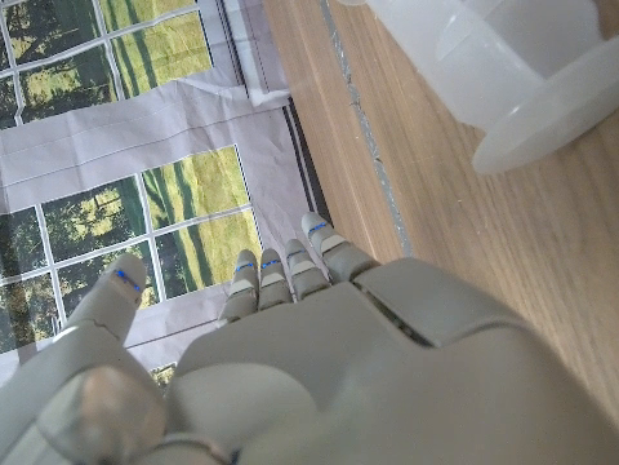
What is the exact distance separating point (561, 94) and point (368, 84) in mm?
203

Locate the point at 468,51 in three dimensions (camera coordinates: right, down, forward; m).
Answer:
(0.057, -0.061, 0.119)

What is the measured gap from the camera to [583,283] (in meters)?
0.153

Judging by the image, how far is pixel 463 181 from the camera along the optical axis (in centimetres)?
20.3

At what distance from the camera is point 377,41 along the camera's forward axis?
246mm

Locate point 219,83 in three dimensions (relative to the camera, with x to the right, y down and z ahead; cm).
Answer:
(-17.8, -26.8, 55.0)

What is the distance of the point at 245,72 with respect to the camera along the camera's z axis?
56.4 centimetres

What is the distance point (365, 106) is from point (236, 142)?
319 millimetres

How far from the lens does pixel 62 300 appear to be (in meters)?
0.460

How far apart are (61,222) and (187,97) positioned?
0.325 metres

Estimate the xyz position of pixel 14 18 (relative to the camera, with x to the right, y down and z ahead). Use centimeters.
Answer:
(-59.8, -40.1, 50.4)

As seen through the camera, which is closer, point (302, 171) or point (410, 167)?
point (410, 167)

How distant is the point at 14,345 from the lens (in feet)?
1.415

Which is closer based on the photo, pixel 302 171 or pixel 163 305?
pixel 163 305

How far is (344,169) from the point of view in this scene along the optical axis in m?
0.408

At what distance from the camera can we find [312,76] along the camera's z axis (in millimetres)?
417

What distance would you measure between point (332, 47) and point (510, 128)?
27.5 cm

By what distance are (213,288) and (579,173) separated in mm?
472

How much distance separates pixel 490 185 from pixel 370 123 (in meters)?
0.142

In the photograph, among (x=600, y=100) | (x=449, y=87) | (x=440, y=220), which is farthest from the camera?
(x=440, y=220)

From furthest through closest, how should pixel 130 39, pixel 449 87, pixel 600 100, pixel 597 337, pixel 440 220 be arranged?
pixel 130 39
pixel 440 220
pixel 597 337
pixel 449 87
pixel 600 100

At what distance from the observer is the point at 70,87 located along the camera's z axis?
51.1cm

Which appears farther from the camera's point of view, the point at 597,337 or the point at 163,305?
the point at 163,305
